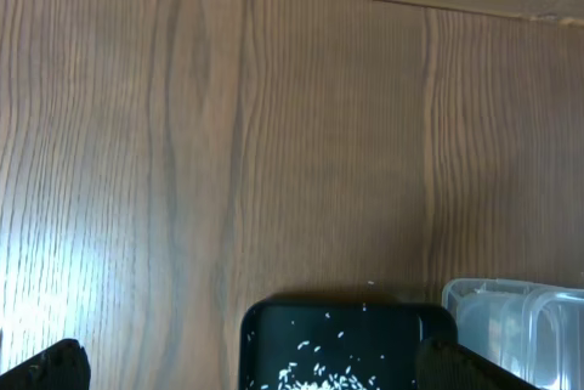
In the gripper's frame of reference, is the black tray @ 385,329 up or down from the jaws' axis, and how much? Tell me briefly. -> You'd move 183 mm down.
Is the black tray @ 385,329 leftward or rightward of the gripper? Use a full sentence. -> Relative to the end effector, the black tray @ 385,329 falls on the right.
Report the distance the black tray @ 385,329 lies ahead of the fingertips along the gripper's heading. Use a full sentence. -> The remaining forward travel before the fingers are even with the black tray @ 385,329 is 216 mm.
